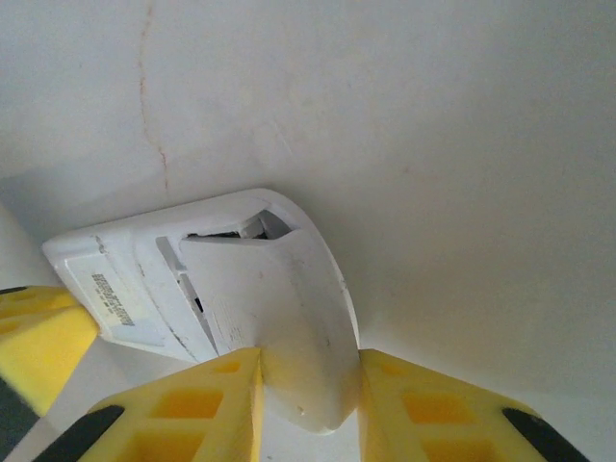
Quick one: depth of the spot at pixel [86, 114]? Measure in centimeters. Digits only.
12.4
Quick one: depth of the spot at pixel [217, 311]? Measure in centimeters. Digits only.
9.8
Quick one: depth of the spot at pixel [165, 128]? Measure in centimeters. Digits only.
10.7
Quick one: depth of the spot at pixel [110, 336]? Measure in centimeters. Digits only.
16.2
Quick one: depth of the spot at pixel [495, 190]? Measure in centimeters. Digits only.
6.7
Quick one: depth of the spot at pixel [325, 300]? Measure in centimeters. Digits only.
8.0
